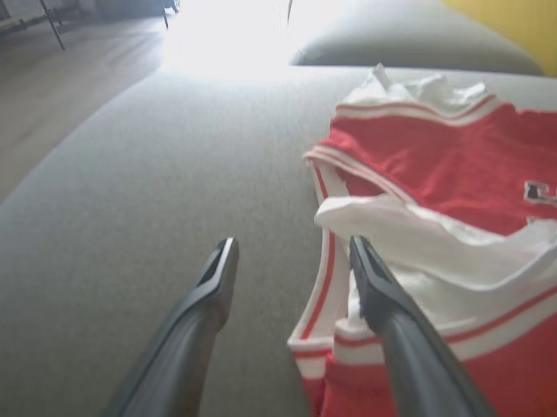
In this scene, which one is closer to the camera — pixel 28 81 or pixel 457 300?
pixel 457 300

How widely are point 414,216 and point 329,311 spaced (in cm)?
7.3

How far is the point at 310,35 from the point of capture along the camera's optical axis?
25.66 inches

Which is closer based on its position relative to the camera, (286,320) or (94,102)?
(286,320)

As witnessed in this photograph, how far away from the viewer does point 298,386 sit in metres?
0.130

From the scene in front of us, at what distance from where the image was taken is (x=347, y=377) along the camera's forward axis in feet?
0.382

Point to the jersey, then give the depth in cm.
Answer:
(501, 190), 19.3 cm

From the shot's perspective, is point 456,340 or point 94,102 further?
point 94,102

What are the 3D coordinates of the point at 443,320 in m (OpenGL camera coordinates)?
(0.081, -0.055, -0.132)

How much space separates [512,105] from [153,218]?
31.2 cm

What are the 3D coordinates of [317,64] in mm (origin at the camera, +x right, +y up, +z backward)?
(79, 295, -585)

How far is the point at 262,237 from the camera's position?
0.587 feet

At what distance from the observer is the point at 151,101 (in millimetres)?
339

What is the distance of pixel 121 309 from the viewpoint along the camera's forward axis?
0.503ft

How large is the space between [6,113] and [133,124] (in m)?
1.353

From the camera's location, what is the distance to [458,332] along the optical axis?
0.126 meters

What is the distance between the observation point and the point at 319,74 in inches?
14.83
